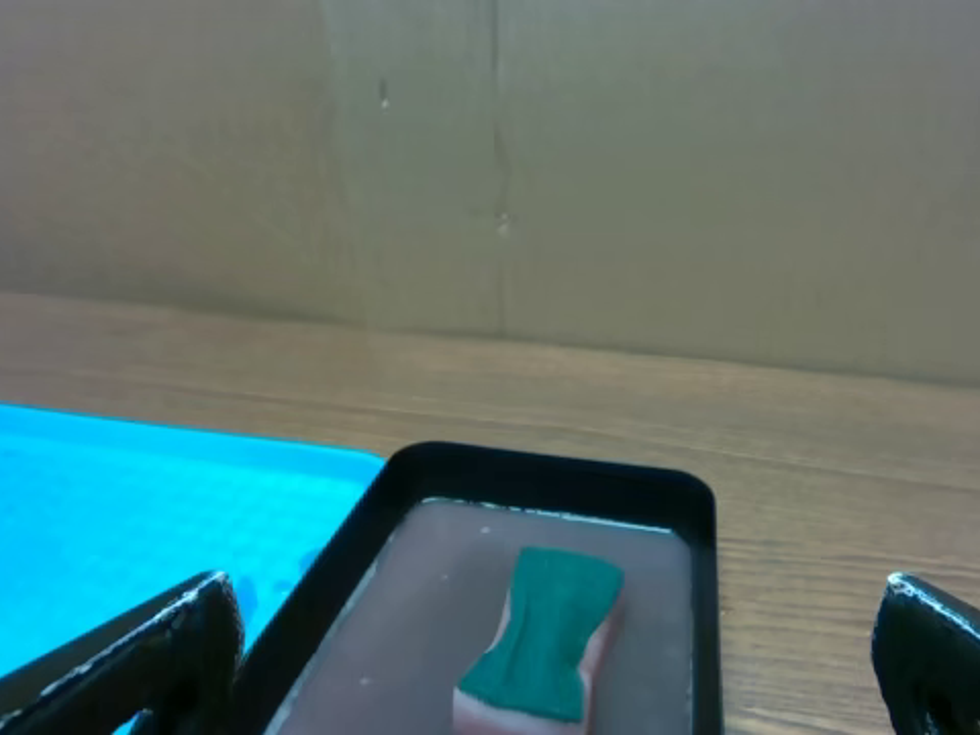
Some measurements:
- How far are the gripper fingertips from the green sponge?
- 0.23 metres
